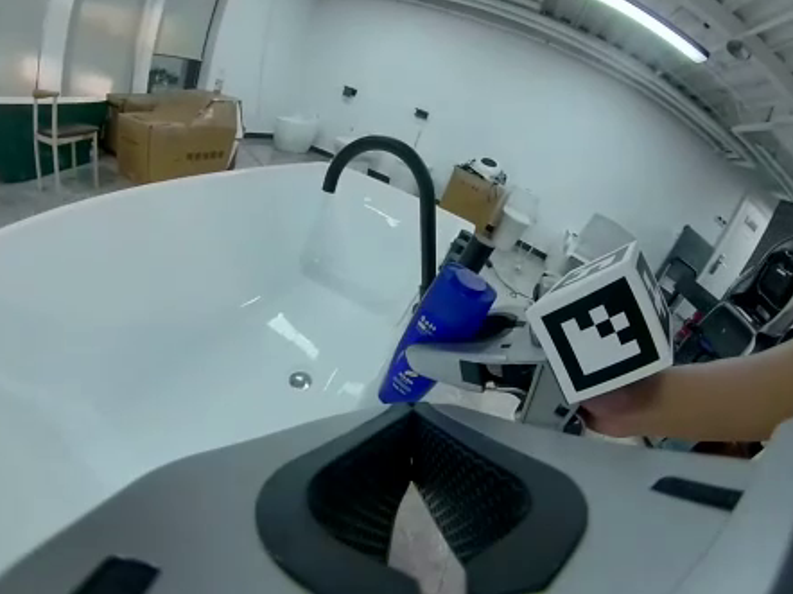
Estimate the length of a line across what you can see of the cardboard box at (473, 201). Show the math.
Physical size ≈ 61.6 cm
Endpoints: (448, 187), (497, 214)
Size in the image = sqrt((497 - 448)^2 + (214 - 187)^2) = 56 px
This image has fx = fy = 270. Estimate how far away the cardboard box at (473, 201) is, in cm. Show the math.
Depth = focal length * physical size / size in the image = 270 * 61.6 / 56 = 297.0 cm
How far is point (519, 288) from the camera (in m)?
2.434
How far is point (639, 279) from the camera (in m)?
0.120
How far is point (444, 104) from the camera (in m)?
3.264
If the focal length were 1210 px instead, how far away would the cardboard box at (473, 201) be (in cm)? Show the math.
Depth = focal length * physical size / size in the image = 1210 * 61.6 / 56 = 1331.0 cm
